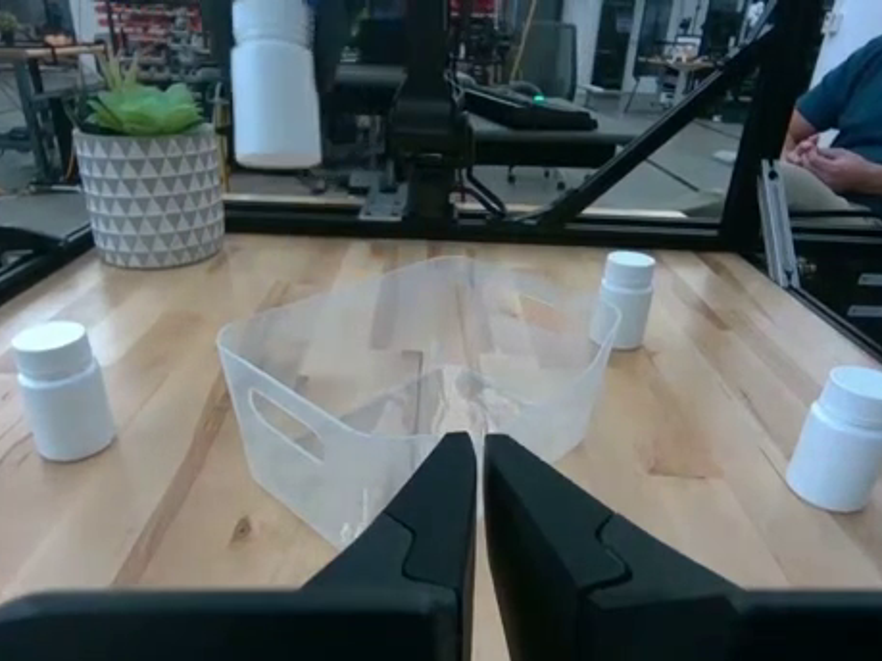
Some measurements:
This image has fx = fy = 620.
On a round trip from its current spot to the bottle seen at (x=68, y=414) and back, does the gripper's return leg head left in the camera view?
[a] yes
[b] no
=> [b] no
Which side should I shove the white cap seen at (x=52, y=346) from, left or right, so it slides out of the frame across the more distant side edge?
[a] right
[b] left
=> [b] left
